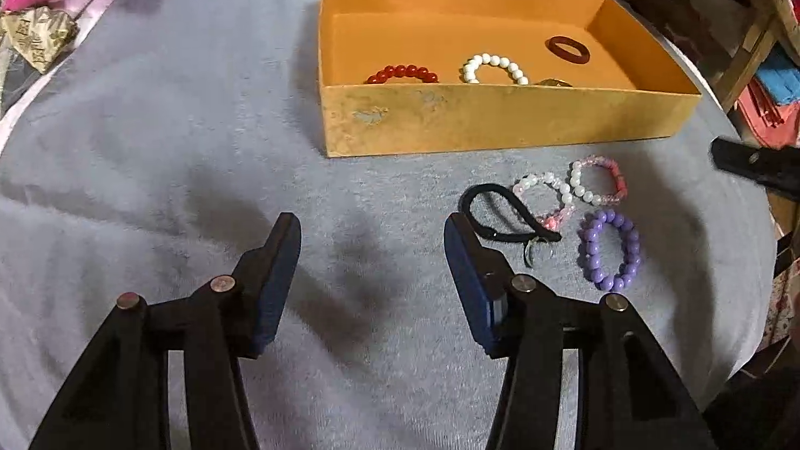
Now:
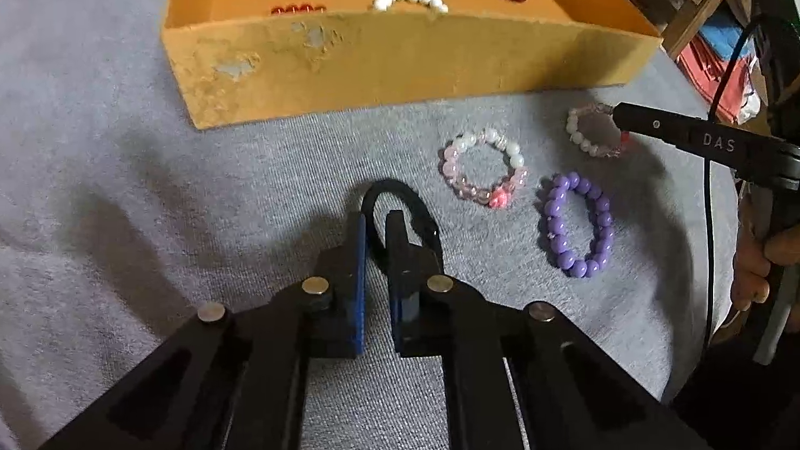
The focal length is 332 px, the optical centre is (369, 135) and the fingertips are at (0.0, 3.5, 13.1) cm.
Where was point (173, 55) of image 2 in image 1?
[325, 103]
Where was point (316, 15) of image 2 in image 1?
[431, 85]
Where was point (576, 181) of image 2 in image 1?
[612, 216]
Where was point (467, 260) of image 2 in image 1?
[522, 267]
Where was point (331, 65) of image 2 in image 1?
[437, 119]
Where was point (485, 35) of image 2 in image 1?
[549, 102]
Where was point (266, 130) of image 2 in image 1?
[383, 162]
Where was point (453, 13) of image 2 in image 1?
[527, 83]
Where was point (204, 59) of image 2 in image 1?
[348, 108]
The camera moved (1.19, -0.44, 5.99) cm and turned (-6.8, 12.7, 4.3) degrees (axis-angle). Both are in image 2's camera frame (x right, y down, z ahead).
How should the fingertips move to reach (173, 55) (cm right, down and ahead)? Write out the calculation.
In image 1: (325, 103)
Lens distortion: too large to triangulate
Depth: about 11.2 cm
Right of the camera: about -7.8 cm
Down from the camera: about -3.2 cm
Offset = (right, down, depth) - fingertips = (-7.8, -3.2, 11.2) - (0.0, 3.5, 13.1) = (-7.8, -6.7, -1.9) cm
If I closed now, would that point be between the fingertips? no
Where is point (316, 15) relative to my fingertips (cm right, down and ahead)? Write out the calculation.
In image 1: (431, 85)
Lens distortion: too large to triangulate
Depth: about 11.9 cm
Right of the camera: about -2.0 cm
Down from the camera: about -4.6 cm
Offset = (right, down, depth) - fingertips = (-2.0, -4.6, 11.9) - (0.0, 3.5, 13.1) = (-2.0, -8.1, -1.2) cm
If I closed now, would that point be between the fingertips? no
